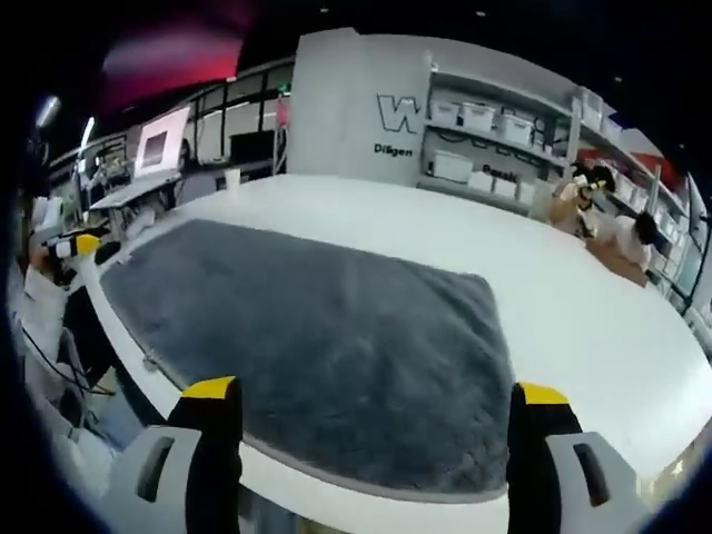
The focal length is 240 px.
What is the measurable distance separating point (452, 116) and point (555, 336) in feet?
7.53

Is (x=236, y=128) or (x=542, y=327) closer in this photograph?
(x=542, y=327)

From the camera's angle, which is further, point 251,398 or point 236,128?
point 236,128

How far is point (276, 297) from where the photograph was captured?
0.909ft

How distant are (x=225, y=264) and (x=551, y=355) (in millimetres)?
495

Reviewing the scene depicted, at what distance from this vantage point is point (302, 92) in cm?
226.9

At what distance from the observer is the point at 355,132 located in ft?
8.19

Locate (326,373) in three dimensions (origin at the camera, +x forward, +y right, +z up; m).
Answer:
(0.194, -0.037, -0.085)

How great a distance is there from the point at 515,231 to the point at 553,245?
16.7cm

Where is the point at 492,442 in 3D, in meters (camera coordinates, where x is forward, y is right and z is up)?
(0.136, 0.099, -0.133)

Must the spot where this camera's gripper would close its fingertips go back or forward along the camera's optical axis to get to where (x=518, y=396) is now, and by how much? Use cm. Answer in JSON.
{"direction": "back", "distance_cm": 4.4}

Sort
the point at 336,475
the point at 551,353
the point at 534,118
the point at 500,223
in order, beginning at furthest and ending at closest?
the point at 534,118 > the point at 500,223 > the point at 551,353 > the point at 336,475

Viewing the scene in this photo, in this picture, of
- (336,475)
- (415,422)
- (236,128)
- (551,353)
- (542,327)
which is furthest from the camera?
(236,128)

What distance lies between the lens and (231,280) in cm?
29.5

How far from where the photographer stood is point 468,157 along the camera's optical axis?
230.2 cm

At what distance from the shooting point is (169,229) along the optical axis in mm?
443

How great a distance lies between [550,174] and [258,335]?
10.444 feet

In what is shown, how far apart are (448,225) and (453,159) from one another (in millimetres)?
1873

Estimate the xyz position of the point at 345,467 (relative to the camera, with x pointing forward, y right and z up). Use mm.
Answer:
(122, -16, -131)

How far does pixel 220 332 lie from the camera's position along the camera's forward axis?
214mm

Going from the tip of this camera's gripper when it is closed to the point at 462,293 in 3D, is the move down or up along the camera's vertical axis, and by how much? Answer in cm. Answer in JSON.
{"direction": "up", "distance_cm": 3.2}

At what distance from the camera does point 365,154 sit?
8.569 feet

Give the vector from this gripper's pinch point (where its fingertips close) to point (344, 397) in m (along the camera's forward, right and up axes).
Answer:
(0.047, -0.031, -0.043)

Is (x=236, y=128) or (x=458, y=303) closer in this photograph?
(x=458, y=303)

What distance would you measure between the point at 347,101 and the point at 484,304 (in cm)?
298.9

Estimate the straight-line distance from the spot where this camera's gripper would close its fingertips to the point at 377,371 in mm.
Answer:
79

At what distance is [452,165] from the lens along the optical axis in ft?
6.81
